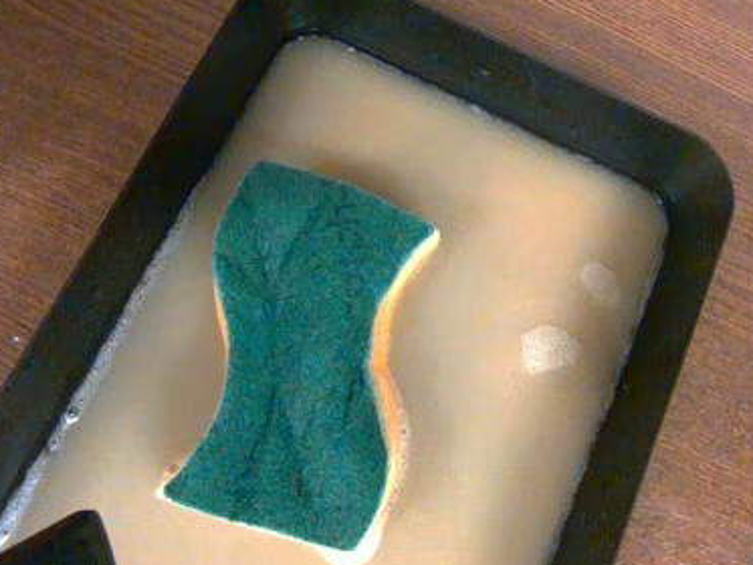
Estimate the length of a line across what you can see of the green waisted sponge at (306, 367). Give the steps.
Physical size: about 11.5 cm
Edge pixels: (273, 532), (344, 182)
Size in the image = sqrt((344 - 273)^2 + (532 - 182)^2) = 357 px
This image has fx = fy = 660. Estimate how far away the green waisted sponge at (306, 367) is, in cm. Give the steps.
Distance from the camera = focal length * physical size / size in the image = 660 * 11.5 / 357 = 21.3 cm
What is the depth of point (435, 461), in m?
0.24
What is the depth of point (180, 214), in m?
0.24
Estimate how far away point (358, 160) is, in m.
0.26
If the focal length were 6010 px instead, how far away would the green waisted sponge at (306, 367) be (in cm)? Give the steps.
Distance from the camera = focal length * physical size / size in the image = 6010 * 11.5 / 357 = 193.6 cm
